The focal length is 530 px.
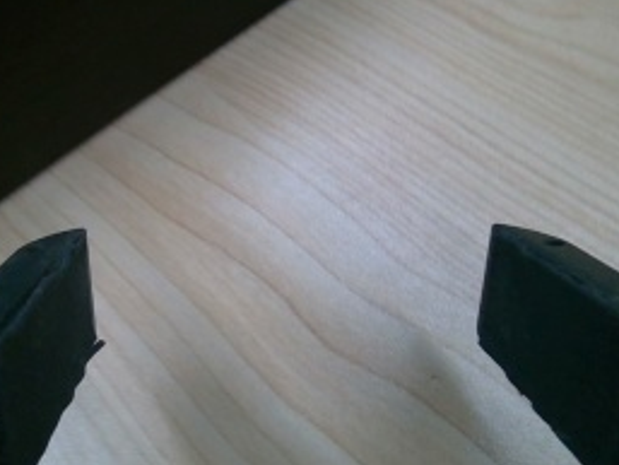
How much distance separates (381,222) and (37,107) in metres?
0.09

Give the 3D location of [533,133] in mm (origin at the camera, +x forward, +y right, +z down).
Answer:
(148, 59, -27)

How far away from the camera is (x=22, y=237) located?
0.13 meters

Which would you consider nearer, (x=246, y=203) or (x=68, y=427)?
(x=68, y=427)

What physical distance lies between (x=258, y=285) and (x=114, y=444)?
0.159 feet

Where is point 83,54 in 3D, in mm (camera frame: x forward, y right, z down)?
(126, -58, -46)

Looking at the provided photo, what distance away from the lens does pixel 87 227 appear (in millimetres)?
136

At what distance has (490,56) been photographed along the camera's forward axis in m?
0.16

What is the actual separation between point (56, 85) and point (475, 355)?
0.394ft

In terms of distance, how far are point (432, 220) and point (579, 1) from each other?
0.09 meters

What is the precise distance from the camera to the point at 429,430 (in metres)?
0.11

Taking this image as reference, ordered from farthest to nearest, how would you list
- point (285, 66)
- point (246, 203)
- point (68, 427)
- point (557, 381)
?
point (285, 66)
point (246, 203)
point (68, 427)
point (557, 381)

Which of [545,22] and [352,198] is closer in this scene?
[352,198]

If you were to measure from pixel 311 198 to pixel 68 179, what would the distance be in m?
0.07

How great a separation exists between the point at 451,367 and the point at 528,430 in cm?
1.8

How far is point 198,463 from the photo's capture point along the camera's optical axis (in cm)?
11.1

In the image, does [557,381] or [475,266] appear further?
[475,266]

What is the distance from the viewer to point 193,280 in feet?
0.42

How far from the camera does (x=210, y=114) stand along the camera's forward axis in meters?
0.15

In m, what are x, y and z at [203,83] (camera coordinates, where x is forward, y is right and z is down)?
(0.158, -0.033, -0.046)

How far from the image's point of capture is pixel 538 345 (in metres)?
0.08

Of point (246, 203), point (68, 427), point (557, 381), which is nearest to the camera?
point (557, 381)

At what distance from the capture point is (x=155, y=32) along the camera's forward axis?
140 mm
